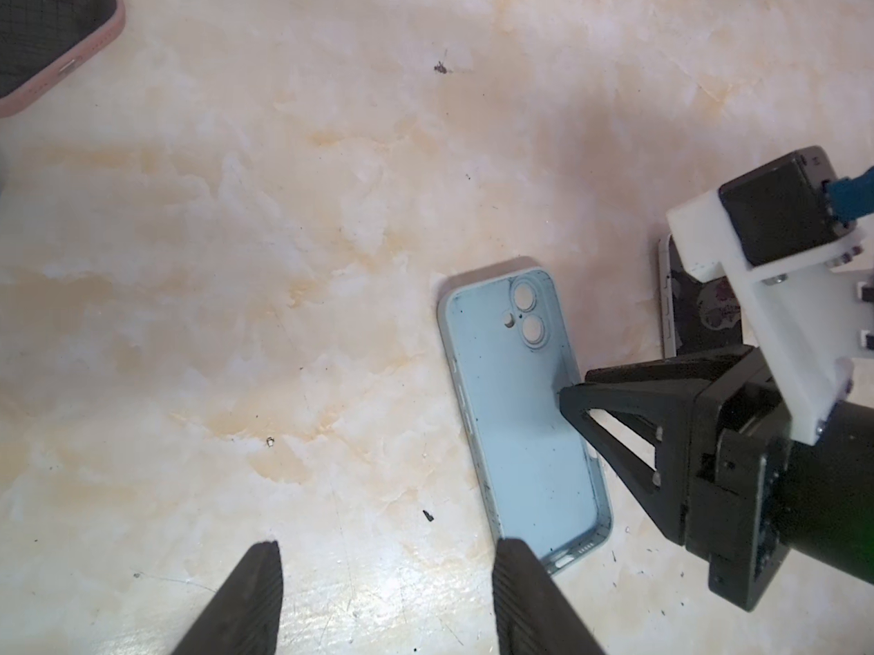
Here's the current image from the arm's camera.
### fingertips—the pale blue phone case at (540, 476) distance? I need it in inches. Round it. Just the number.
7

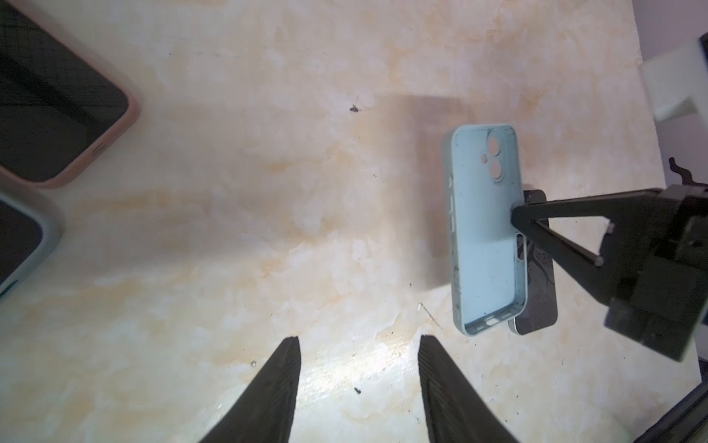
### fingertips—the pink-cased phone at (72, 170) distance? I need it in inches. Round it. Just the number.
8

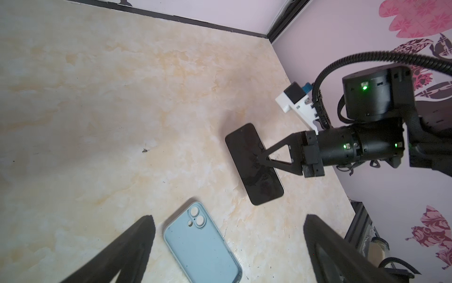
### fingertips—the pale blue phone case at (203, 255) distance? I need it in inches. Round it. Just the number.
9

